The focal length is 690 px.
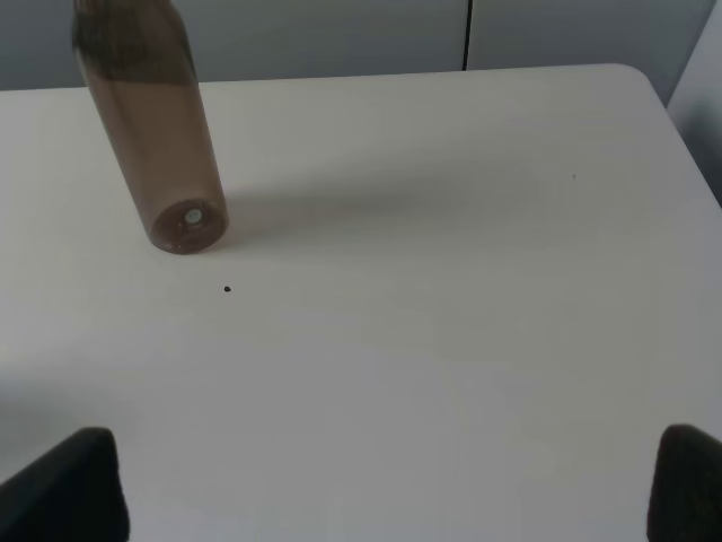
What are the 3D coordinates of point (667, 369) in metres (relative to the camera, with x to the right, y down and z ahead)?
(0.193, 0.062, 0.441)

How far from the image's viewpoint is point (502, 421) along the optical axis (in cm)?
41.6

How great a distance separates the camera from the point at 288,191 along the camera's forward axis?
561 mm

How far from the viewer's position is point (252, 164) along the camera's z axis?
0.59 m

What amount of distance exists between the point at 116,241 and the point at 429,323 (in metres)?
0.24

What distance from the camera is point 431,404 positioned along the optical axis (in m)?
0.42

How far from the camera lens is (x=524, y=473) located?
1.294ft

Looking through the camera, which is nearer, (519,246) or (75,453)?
(75,453)

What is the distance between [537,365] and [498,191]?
17.0 cm

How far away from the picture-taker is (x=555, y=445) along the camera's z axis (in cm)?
40.6

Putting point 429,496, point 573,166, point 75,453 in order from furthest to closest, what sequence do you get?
point 573,166 > point 429,496 > point 75,453

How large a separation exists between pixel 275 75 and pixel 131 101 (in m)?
0.44

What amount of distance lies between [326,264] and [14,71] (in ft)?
1.68

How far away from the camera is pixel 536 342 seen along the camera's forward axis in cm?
45.5

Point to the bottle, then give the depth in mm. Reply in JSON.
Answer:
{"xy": [153, 134], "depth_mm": 435}

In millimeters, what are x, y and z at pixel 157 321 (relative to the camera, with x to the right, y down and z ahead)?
(-140, 33, 469)

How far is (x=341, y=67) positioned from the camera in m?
0.82

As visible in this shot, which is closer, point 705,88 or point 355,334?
point 355,334
